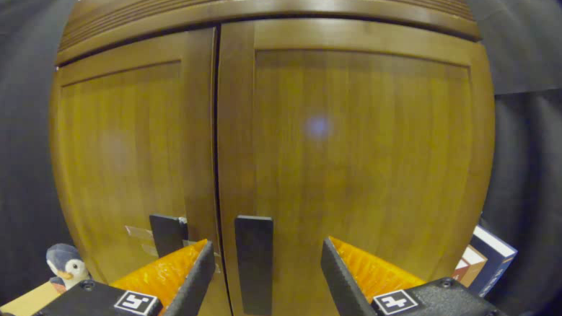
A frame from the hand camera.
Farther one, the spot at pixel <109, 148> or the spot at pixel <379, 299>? the spot at pixel <109, 148>
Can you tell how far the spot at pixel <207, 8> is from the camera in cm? 17.7cm
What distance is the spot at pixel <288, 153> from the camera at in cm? 19.7cm
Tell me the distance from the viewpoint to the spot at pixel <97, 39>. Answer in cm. 18.2cm
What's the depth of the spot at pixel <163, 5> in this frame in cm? 17.9cm
